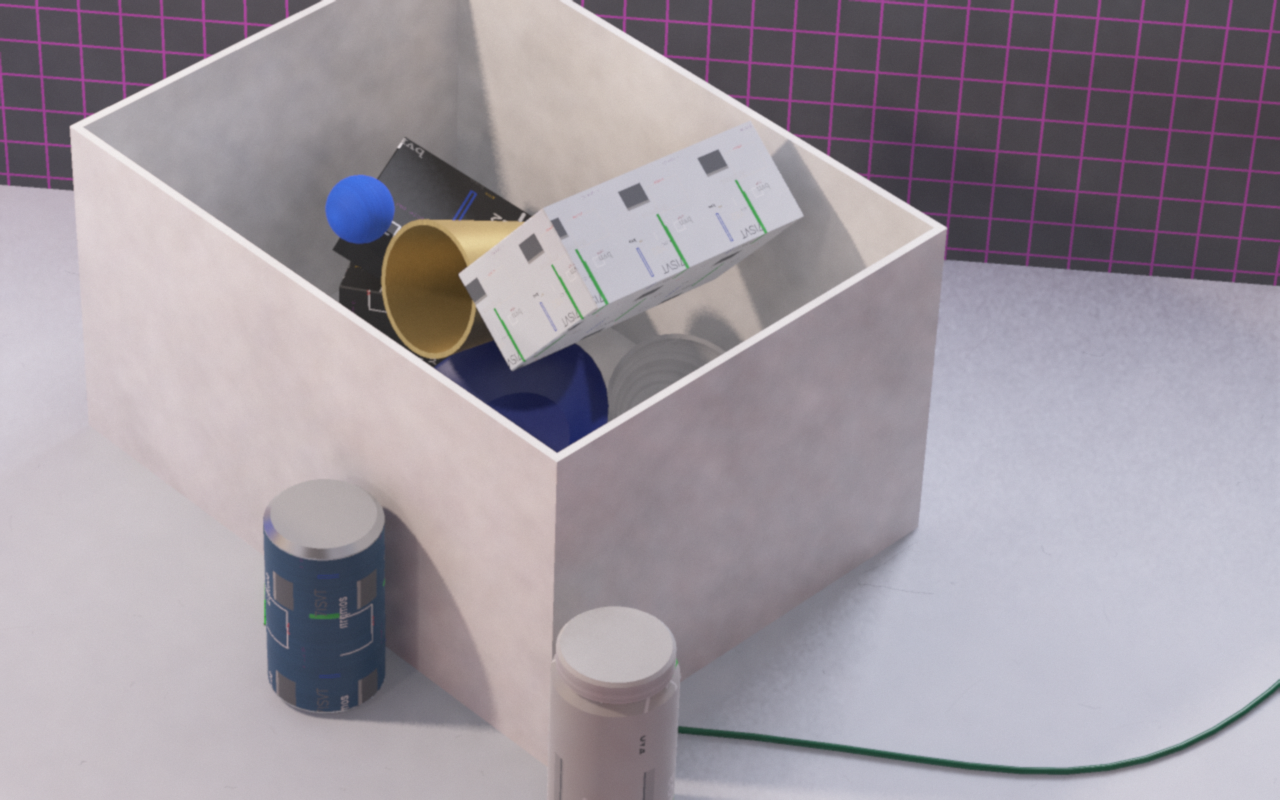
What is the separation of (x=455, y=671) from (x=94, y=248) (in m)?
0.331

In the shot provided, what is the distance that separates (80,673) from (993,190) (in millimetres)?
827

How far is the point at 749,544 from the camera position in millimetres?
2428

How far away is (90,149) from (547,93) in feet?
1.016

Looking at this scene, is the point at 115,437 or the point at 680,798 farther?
the point at 115,437

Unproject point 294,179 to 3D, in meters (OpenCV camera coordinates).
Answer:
(-0.209, -0.133, 2.625)

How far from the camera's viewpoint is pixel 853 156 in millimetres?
2964

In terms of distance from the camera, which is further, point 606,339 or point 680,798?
point 606,339

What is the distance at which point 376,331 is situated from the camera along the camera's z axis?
7.641 feet

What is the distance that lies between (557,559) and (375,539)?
0.380 ft

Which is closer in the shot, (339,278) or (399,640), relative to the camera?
(399,640)

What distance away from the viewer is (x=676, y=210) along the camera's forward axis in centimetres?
240.8

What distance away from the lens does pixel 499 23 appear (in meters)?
2.634

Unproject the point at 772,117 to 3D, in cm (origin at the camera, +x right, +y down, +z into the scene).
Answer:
(9.0, -19.2, 295.0)

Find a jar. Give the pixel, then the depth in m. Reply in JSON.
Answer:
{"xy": [613, 708], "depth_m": 2.252}

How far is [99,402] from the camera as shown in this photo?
2582 mm

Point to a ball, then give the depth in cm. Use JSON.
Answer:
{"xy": [359, 209], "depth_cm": 250.2}

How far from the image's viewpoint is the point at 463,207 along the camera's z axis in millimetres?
2593

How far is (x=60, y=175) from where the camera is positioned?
3.035 metres
